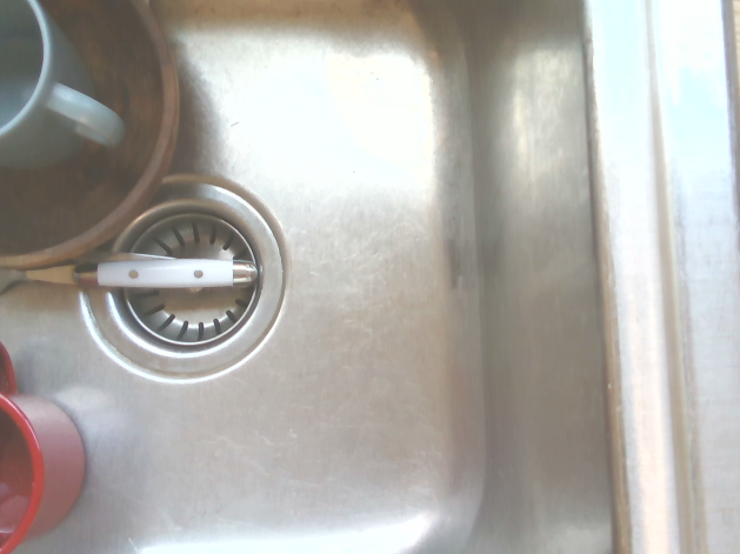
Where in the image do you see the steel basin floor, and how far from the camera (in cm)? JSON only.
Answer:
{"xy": [384, 386], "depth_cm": 40.8}

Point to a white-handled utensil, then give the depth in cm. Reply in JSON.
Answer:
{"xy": [171, 274], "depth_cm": 40.2}

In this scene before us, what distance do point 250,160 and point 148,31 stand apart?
0.086m

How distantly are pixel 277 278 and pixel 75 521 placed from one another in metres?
0.175

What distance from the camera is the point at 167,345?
414mm

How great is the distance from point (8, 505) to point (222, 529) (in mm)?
115

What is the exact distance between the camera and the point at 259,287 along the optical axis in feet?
1.357

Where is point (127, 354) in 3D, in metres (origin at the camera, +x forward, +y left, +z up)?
(0.410, 0.138, -0.044)

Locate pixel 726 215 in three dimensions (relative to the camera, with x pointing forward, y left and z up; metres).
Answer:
(0.213, -0.106, 0.018)

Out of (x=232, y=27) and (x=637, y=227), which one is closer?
(x=637, y=227)

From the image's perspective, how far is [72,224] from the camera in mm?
393

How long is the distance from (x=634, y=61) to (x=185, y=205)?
27.1 cm

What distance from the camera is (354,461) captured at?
0.405 m

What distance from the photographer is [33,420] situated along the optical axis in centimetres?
36.8

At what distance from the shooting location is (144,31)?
383mm

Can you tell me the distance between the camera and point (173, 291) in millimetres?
420

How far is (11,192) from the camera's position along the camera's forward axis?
0.401 m

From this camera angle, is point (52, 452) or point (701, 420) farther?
point (52, 452)

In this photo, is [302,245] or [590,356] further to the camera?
[302,245]
